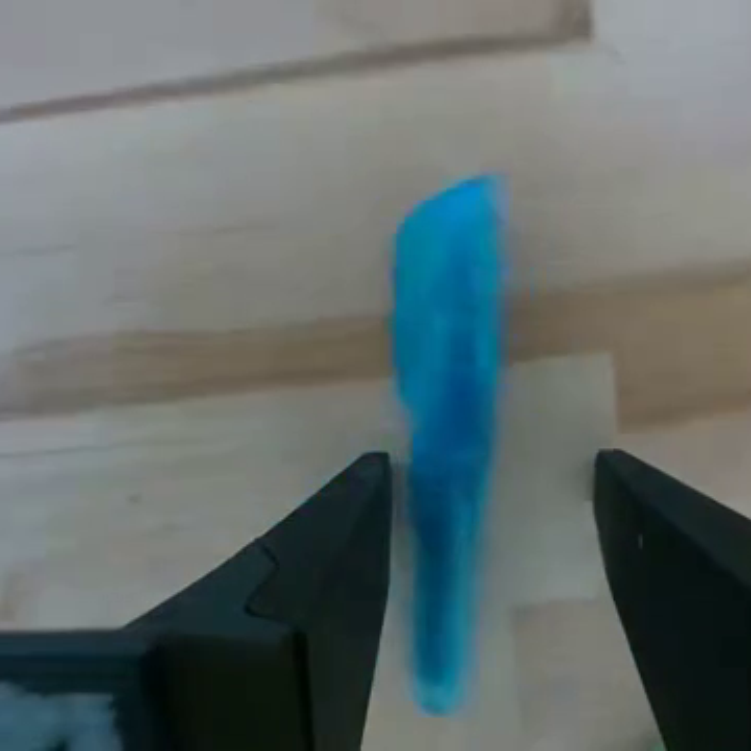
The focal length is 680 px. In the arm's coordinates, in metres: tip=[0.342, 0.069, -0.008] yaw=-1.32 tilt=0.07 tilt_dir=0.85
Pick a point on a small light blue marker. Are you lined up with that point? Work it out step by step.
Small light blue marker: pixel (447, 426)
Where the gripper would land: (507, 483)
Offset right in the image ≈ -0.010 m
Offset up in the image ≈ 0.011 m
Image right, in the arm's axes = (cos(yaw), sin(yaw)) = (cos(-1.32), sin(-1.32)) = (0.248, -0.969)
Image up, in the arm's axes = (-sin(yaw), cos(yaw)) = (0.969, 0.248)
Move = offset right × image right + offset up × image up = -0.010 × (0.248, -0.969) + 0.011 × (0.969, 0.248) = (0.008, 0.012) m
New position = tip + move = (0.342, 0.069) + (0.008, 0.012) = (0.350, 0.081) m
Length of the move = √(0.008² + 0.012²) = 0.014 m
Lined up (within 0.02 m)? 0.014 < 0.02, so yes
